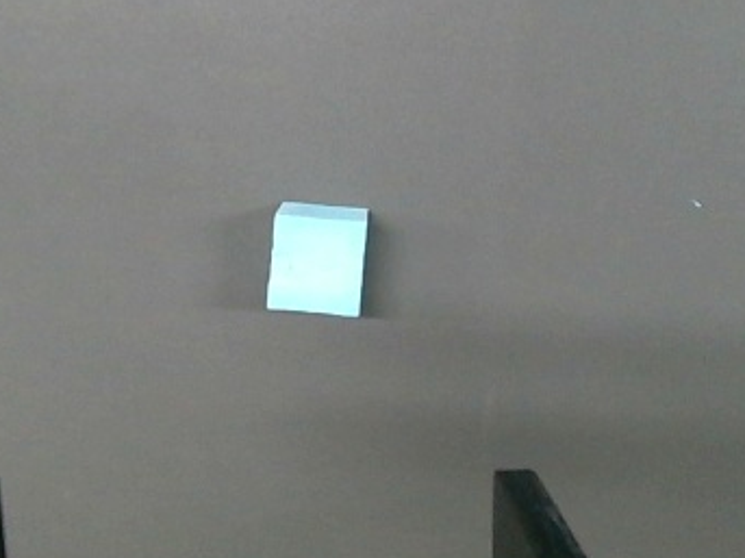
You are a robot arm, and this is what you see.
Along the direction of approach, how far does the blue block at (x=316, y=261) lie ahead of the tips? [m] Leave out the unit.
0.353
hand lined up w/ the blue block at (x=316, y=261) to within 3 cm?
Yes.
